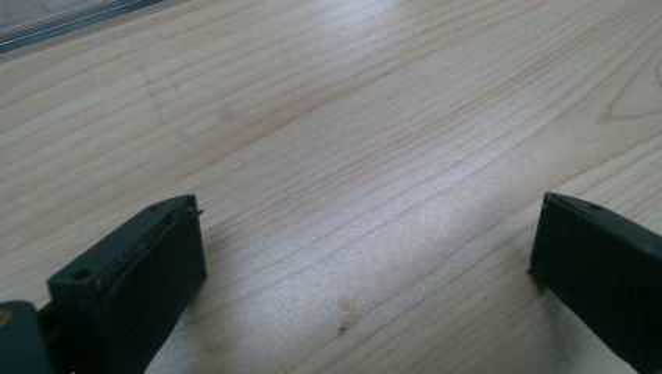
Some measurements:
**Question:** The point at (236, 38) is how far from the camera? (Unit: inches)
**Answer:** 5.4

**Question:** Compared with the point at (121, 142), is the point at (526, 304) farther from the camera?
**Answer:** No

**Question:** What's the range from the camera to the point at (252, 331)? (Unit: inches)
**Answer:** 3.5

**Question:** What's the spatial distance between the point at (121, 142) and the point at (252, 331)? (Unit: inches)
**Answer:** 3.1

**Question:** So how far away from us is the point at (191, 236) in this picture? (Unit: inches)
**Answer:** 3.1

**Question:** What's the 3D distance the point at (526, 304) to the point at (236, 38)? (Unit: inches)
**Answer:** 5.5

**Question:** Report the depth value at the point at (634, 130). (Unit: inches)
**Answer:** 4.6

